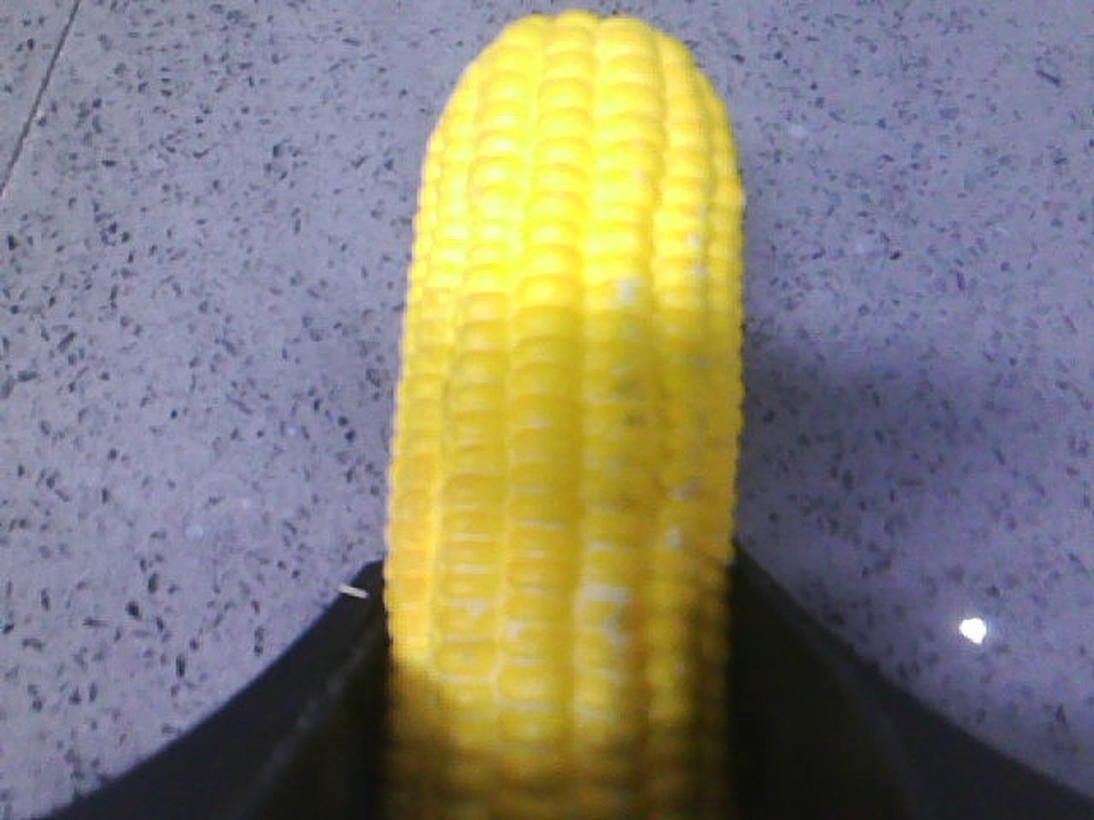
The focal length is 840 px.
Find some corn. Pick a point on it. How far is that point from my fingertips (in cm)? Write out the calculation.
Where the fingertips would meet: at (563, 621), depth ≈ 11.7 cm
Corn: at (568, 417), depth ≈ 9.1 cm
Ahead = object depth - fingertip depth = 9.1 - 11.7 = -2.6 cm
Right of the fingertips ≈ 0.0 cm
Down from the fingertips ≈ -2.9 cm
Total distance = sqrt(ahead^2 + right^2 + down^2) = sqrt((-2.6)^2 + 0.0^2 + (-2.9)^2) = 3.9 cm
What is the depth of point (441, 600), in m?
0.089
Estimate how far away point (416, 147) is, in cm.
16.2
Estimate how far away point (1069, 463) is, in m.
0.153
